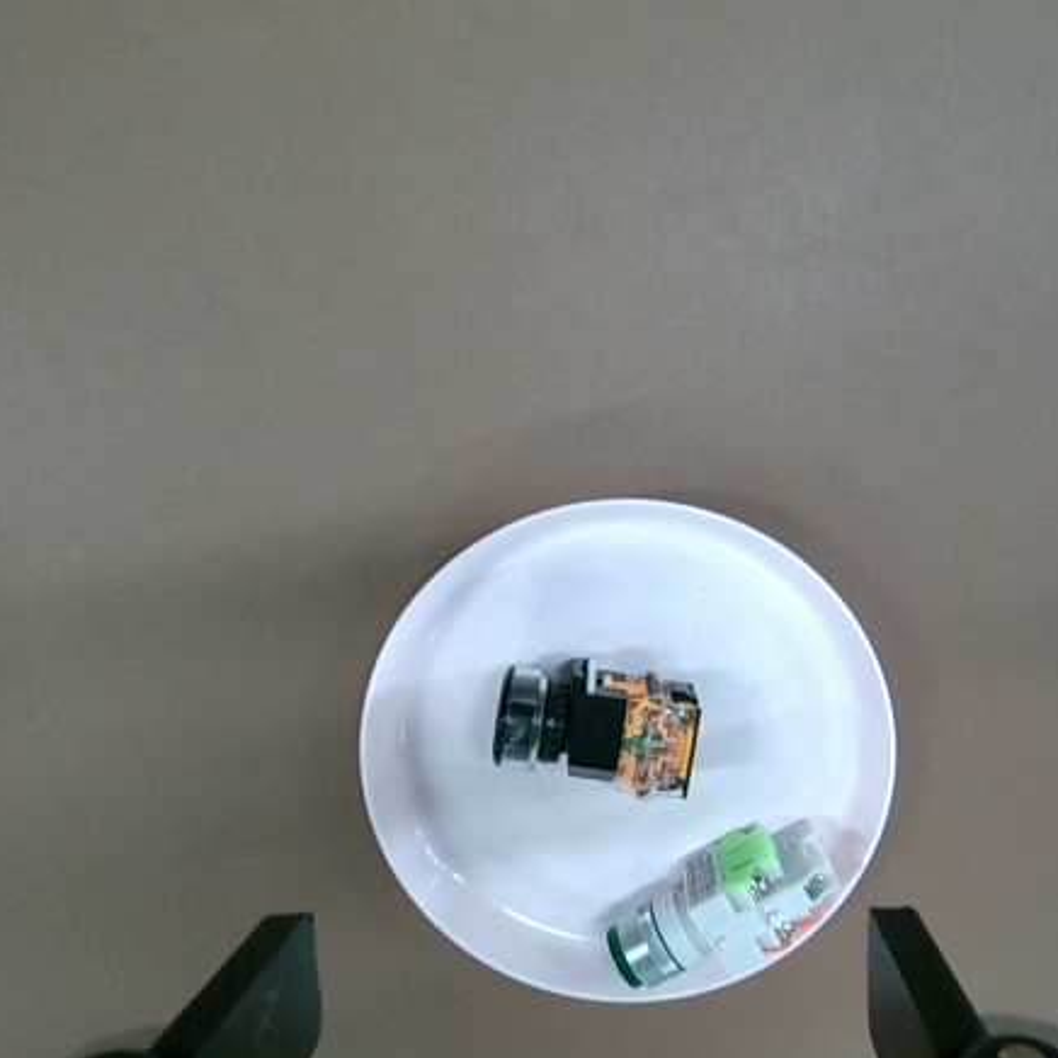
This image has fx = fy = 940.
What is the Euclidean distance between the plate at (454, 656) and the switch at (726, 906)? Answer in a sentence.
distance from the plate to the switch is roughly 12.7 centimetres
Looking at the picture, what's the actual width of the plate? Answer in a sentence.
The real-world width of the plate is close to 18.6 centimetres.
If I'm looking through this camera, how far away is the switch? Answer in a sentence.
The z-distance from the camera to the switch is 31.8 centimetres.
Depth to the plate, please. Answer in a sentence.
Looking through the camera, the plate is about 32.9 centimetres away.
